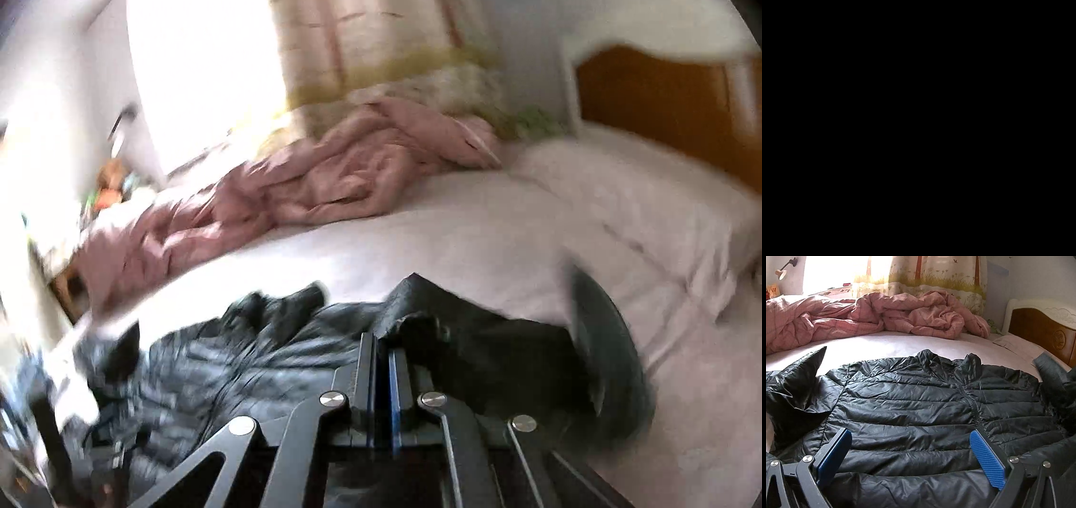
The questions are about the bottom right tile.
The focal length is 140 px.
How far is pixel (971, 457) from where the picture was taken? Answer in a sentence.
Pixel (971, 457) sits about 0.13 meters away.

What depth would a depth sensor at the camera report for the bed at (887, 345)? Answer in a sentence.
I'd say 0.46 meters.

From this vantage point, how far off is the crumpled pink duvet at (864, 313)? Tell me briefly.
Roughly 0.59 meters.

